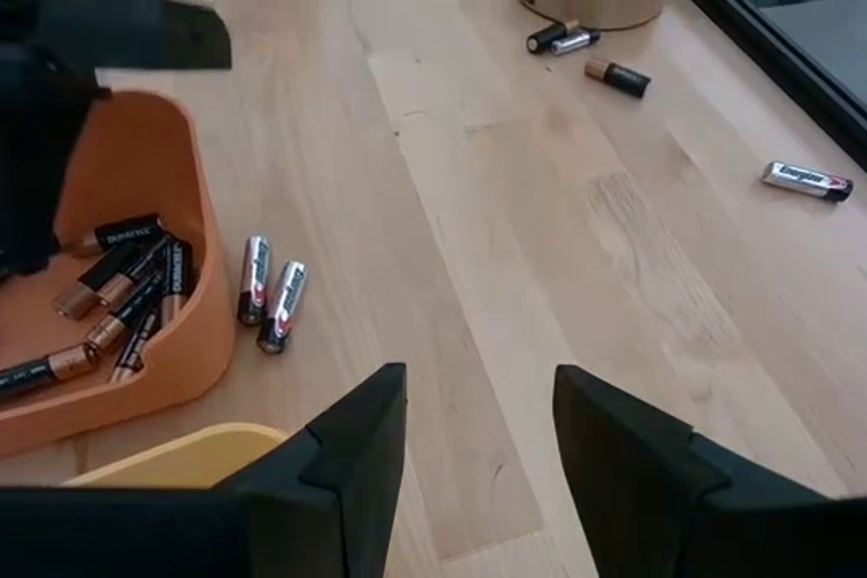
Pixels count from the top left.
**Question:** Someone named the side of the silver battery at 251,312 that the silvery battery at 801,179 is on and got it wrong. Which side did they name, left or right?
**Answer:** left

**Question:** Nudge the silvery battery at 801,179 a little rightward in the picture: are the silver battery at 251,312 and the silvery battery at 801,179 then further apart or closer together?
**Answer:** further apart

**Question:** Sliding the camera sideways to get the orange tray at 134,167 out of the shot quickest, which way should it move, left or right?
**Answer:** right

**Question:** If you swept your eyes up from the bottom edge of the picture, which of the silver battery at 251,312 or the silvery battery at 801,179 would you come to first?
**Answer:** the silver battery

